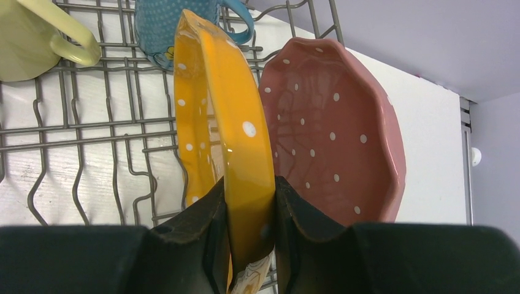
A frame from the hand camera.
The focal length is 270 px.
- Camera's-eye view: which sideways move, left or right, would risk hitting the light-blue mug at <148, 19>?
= left
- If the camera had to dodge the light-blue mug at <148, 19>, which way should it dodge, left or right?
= right
